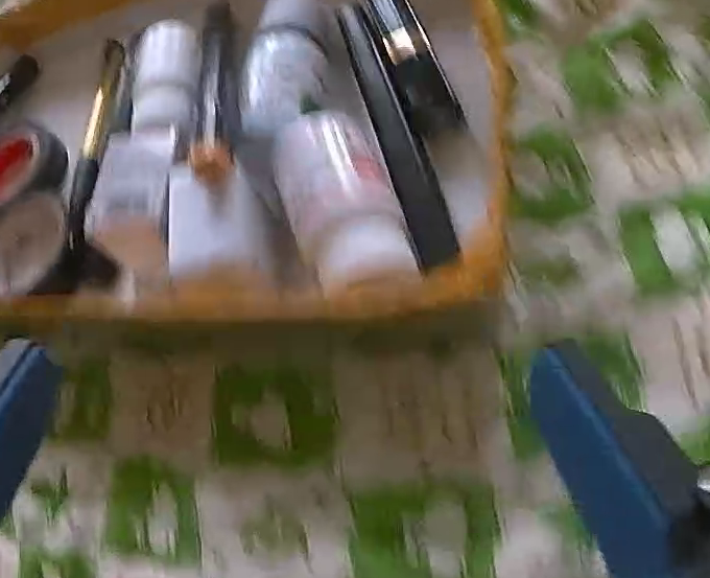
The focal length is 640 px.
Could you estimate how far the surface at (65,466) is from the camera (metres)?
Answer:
The surface at (65,466) sits about 0.23 m away.
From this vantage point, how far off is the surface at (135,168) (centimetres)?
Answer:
Approximately 23 cm.
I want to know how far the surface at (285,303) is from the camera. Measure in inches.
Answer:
7 in from the camera.
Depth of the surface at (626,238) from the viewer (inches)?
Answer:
Estimated at 8 in.
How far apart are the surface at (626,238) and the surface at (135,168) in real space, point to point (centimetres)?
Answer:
Approximately 18 cm.
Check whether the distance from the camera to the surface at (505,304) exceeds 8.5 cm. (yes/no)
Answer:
Yes
